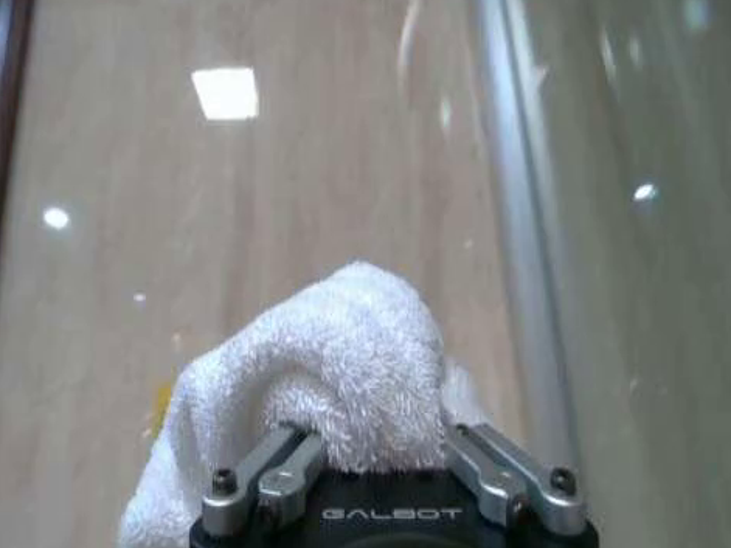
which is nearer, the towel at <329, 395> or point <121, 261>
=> towel at <329, 395>
